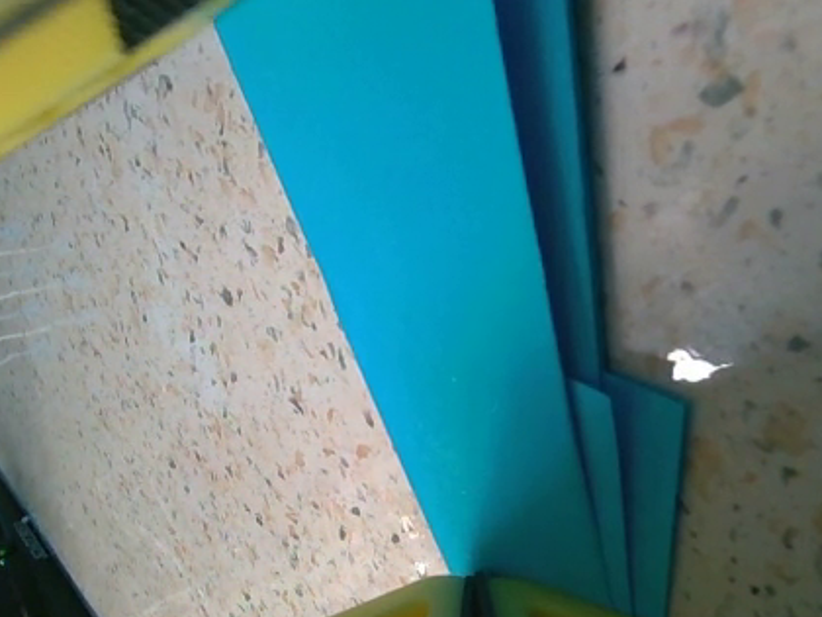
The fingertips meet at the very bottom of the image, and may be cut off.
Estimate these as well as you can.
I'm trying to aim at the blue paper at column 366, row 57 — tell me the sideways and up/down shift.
Left 12 mm, up 62 mm

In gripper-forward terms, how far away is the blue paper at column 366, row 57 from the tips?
~15 mm

